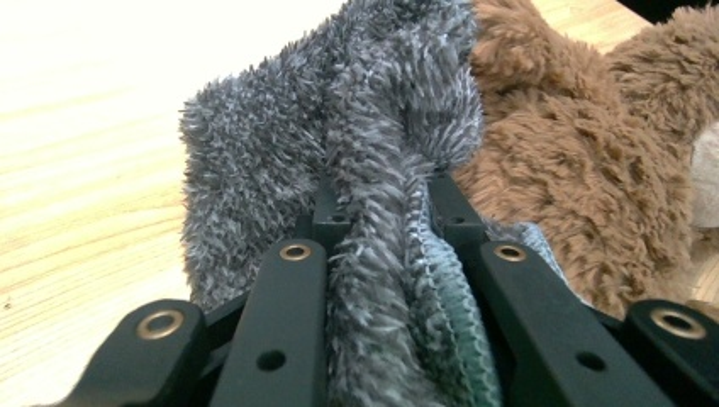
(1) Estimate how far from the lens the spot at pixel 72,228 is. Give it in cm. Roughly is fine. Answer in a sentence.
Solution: The spot at pixel 72,228 appears at a camera distance of 19cm.
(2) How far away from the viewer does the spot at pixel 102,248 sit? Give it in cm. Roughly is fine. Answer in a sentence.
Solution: The spot at pixel 102,248 appears at a camera distance of 19cm.
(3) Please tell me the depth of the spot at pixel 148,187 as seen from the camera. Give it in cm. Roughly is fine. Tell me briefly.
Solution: The spot at pixel 148,187 sits 21cm from the camera.
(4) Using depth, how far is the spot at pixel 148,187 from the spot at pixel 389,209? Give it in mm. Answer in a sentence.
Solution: The spot at pixel 389,209 lies at a distance from the spot at pixel 148,187 of about 182mm.
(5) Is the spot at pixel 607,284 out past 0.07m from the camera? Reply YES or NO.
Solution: YES
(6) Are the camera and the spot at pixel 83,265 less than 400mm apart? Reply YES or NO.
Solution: YES
